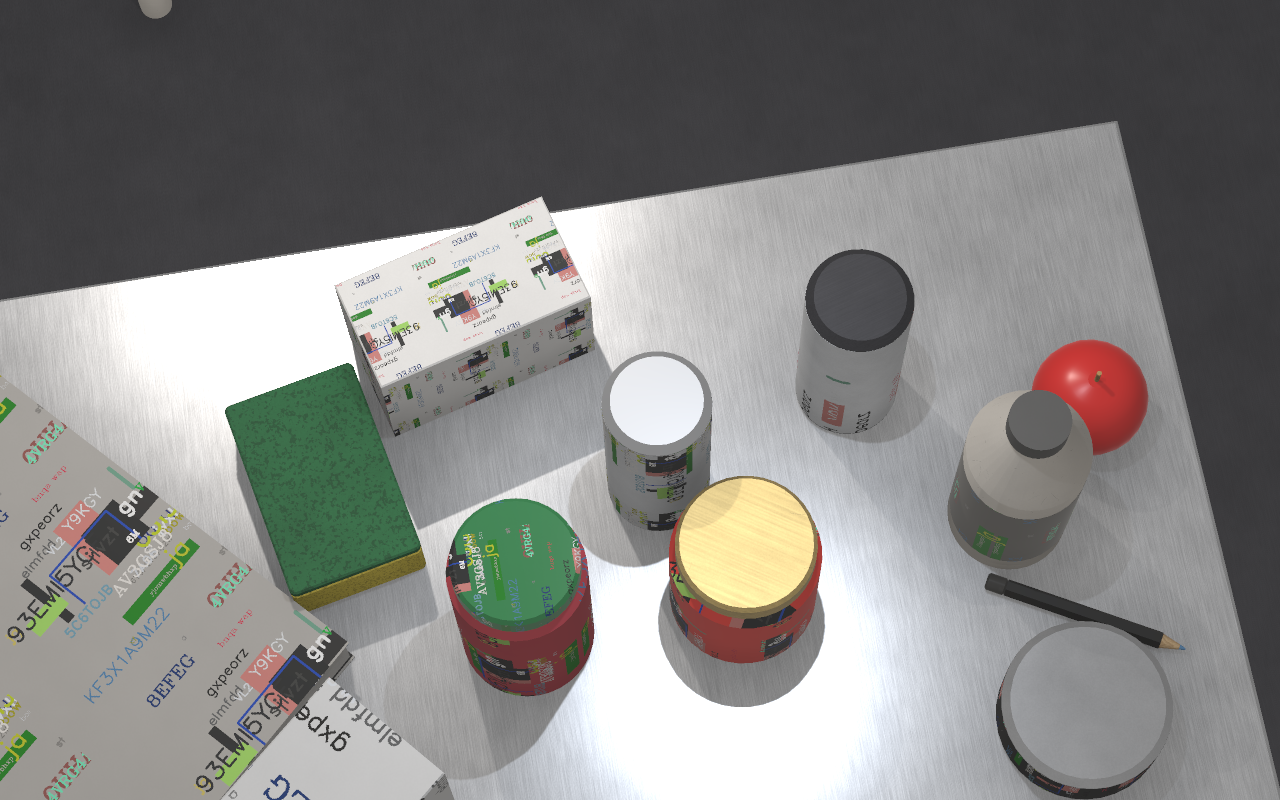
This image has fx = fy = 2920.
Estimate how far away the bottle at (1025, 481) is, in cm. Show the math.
Actual size ≈ 5.9 cm
Opposite edges: (961, 454), (1076, 502)
Apparent size = √((1076 - 961)² + (502 - 454)²) = 125 px
Distance from the camera = focal length · actual size / apparent size = 2920 · 5.9 / 125 = 137.8 cm
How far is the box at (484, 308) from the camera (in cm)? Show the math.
Actual size ≈ 11.8 cm
Opposite edges: (361, 362), (576, 268)
Apparent size = √((576 - 361)² + (362 - 268)²) = 235 px
Distance from the camera = focal length · actual size / apparent size = 2920 · 11.8 / 235 = 146.6 cm
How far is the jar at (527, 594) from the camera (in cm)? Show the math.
Actual size ≈ 6.5 cm
Opposite edges: (454, 613), (588, 580)
Apparent size = √((588 - 454)² + (613 - 580)²) = 138 px
Distance from the camera = focal length · actual size / apparent size = 2920 · 6.5 / 138 = 137.5 cm
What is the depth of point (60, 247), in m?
2.51
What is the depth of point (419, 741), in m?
1.48
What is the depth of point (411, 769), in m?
1.26
